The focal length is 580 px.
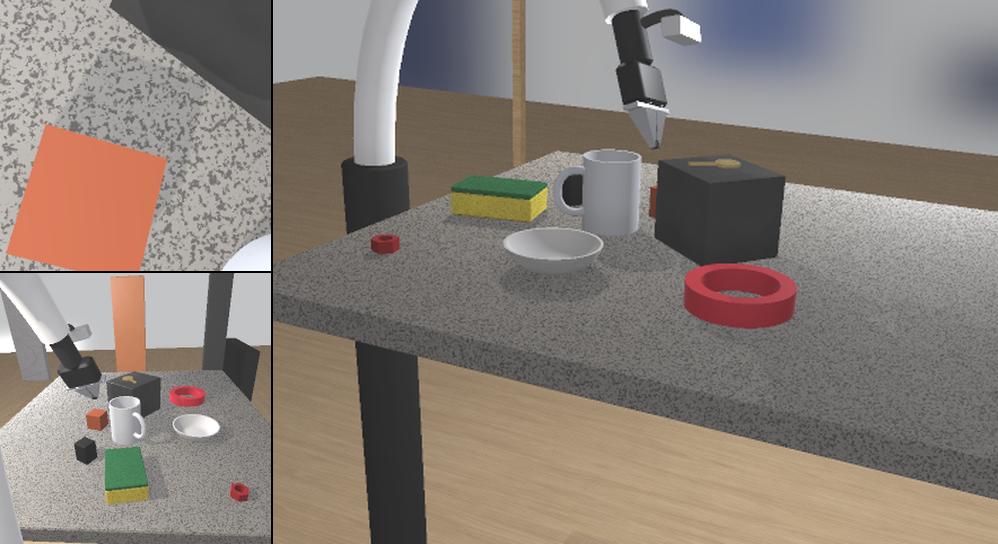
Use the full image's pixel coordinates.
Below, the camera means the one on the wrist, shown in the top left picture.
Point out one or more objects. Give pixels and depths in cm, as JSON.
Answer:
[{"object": "block", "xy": [88, 206], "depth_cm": 17.3}]

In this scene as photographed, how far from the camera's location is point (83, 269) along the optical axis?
0.559 ft

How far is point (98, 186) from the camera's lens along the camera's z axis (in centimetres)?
17.5

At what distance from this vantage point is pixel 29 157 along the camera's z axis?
210 mm

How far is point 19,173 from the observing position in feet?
0.685

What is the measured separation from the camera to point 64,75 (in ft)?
0.713

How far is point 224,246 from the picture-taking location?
0.719 feet
